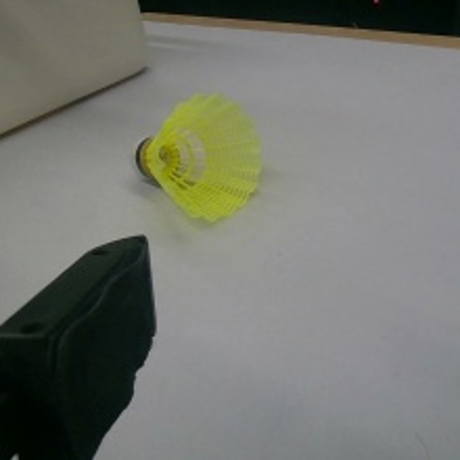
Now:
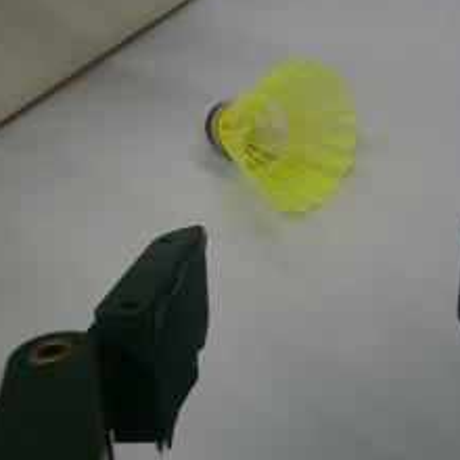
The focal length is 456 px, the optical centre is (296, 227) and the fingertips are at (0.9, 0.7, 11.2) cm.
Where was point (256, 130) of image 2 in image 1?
[180, 162]
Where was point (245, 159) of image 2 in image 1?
[169, 184]
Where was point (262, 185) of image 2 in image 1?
[179, 199]
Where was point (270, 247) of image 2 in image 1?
[184, 250]
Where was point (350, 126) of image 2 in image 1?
[257, 156]
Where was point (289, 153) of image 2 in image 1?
[207, 180]
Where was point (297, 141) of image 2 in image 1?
[214, 170]
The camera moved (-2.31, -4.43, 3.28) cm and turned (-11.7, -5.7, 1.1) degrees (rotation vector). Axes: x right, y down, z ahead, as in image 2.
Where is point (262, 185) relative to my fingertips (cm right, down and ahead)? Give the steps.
Same point in image 1: (179, 199)
Lens distortion: small
Corrected for the turn = (179, 199) rotated by (11.7, 5.7, -1.1) degrees = (222, 106)
Parallax in y = 106 - 185 = -79 px
Pixels from centre = 106 - 227 = -121 px
Depth = (focal length · move down - pixels from centre · move ahead) / parallax = (456 · (-4.43) - (-121) · 3.28) / (-79) = (-2020.08 - (-396.88)) / (-79) = -1623.2 / (-79) = 20.5 cm
Right of the camera = (x - centre x) · depth / focal length = (262 - 296) · 20.5 / 456 = -1.5 cm
Down from the camera = (y - centre y) · depth / focal length = (185 - 227) · 20.5 / 456 = -1.9 cm
Offset = (right, down, depth) - fingertips = (-1.5, -1.9, 20.5) - (0.9, 0.7, 11.2) = (-2.4, -2.6, 9.3) cm
Is that point where the fingertips would close? no
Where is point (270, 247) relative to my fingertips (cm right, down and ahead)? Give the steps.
Same point in image 1: (184, 250)
Lens distortion: small
Corrected for the turn = (184, 250) rotated by (11.7, 5.7, -1.1) degrees = (230, 158)
Parallax in y = 158 - 247 = -89 px
Pixels from centre = 158 - 227 = -69 px
Depth = (focal length · move down - pixels from centre · move ahead) / parallax = (456 · (-4.43) - (-69) · 3.28) / (-89) = (-2020.08 - (-226.32)) / (-89) = -1793.76 / (-89) = 20.2 cm
Right of the camera = (x - centre x) · depth / focal length = (270 - 296) · 20.2 / 456 = -1.2 cm
Down from the camera = (y - centre y) · depth / focal length = (247 - 227) · 20.2 / 456 = 0.9 cm
Offset = (right, down, depth) - fingertips = (-1.2, 0.9, 20.2) - (0.9, 0.7, 11.2) = (-2.1, 0.2, 9.0) cm
Is that point where the fingertips would close? no
